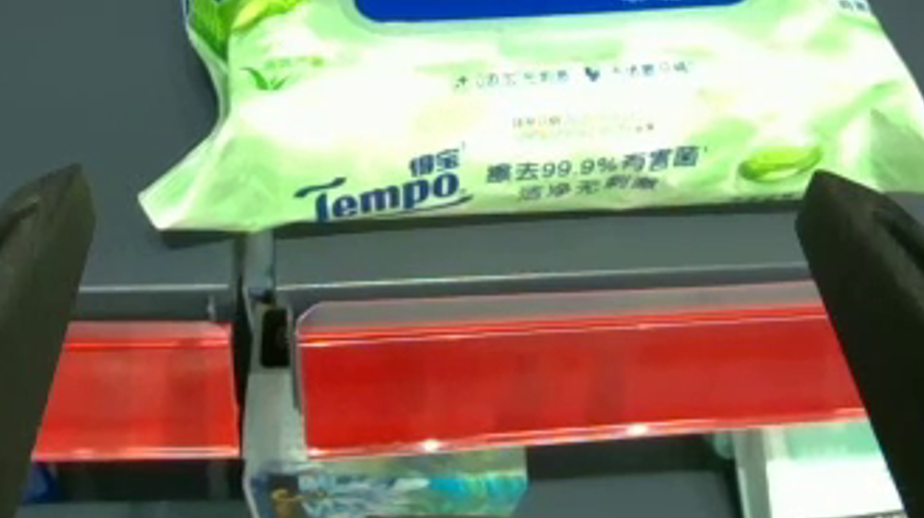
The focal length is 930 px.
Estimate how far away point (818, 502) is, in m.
0.566
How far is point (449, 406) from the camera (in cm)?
24.2
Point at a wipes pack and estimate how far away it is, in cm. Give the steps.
Position in the image: (508, 35)
Endpoints: (199, 52), (875, 20)
Size in pixels = √((875 - 199)² + (52 - 20)²) = 677 px
Actual size ≈ 16.7 cm
Depth = focal length × actual size / size in pixels = 930 × 16.7 / 677 = 22.9 cm
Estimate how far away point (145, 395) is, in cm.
23.5
